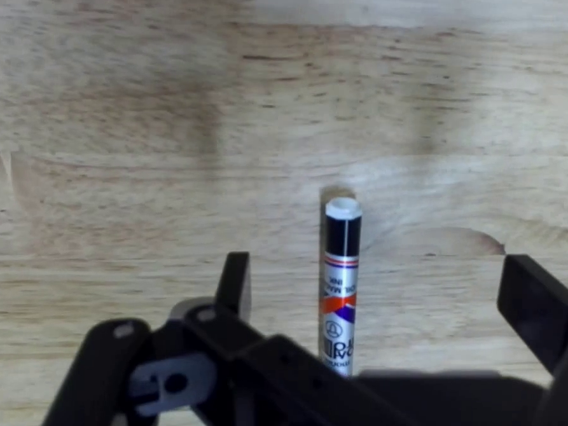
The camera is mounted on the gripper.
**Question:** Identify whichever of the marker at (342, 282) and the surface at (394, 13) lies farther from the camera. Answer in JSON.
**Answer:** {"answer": "marker at (342, 282)"}

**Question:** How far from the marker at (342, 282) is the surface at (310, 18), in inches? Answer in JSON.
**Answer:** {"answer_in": 4.4}

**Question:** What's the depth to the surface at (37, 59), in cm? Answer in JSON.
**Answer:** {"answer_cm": 17.9}

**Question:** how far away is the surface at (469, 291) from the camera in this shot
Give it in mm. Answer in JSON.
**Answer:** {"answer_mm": 237}

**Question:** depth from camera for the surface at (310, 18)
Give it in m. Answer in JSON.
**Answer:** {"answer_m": 0.178}

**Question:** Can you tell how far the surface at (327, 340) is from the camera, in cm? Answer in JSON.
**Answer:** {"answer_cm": 23.0}

